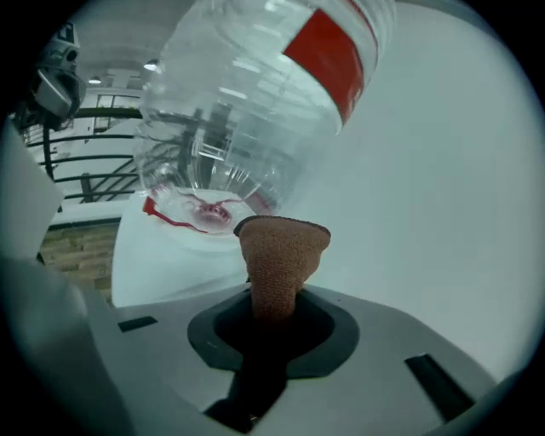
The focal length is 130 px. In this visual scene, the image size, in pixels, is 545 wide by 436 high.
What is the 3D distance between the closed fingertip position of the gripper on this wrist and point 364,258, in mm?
323

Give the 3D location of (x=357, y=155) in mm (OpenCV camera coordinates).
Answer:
(227, -175, 298)

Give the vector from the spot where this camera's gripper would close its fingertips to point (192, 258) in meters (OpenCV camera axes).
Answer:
(-0.115, 0.006, 0.061)

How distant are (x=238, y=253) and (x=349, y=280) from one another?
0.331 metres

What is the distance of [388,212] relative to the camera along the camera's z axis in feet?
0.849

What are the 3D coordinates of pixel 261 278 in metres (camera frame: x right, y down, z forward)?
(-0.009, 0.039, 0.079)

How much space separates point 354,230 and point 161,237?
42.5 cm

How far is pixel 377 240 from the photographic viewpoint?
0.279m

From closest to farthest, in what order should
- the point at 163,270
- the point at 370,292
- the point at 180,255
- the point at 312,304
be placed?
the point at 312,304, the point at 163,270, the point at 180,255, the point at 370,292

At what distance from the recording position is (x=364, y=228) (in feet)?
0.986

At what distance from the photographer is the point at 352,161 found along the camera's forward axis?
0.308 metres

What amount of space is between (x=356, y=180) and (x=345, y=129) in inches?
6.33

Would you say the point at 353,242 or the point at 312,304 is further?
the point at 353,242

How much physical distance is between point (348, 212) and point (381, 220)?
0.090 m

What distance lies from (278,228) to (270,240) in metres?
0.010

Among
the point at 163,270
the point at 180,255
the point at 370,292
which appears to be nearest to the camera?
the point at 163,270

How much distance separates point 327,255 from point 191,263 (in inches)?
14.06

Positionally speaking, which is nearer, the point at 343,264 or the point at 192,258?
the point at 192,258

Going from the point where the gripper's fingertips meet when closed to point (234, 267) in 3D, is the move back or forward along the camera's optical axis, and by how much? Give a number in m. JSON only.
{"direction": "forward", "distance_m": 0.085}

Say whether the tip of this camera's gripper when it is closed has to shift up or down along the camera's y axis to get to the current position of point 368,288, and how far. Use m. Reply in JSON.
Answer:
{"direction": "down", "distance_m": 0.144}

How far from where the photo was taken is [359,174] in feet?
0.986

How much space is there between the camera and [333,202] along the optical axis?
0.355 m

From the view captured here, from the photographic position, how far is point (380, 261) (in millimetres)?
273

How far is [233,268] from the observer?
7.48 inches

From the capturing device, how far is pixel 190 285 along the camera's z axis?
5.51 inches

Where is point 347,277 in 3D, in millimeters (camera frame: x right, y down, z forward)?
(213, 174, 332)

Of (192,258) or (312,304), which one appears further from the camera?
(192,258)
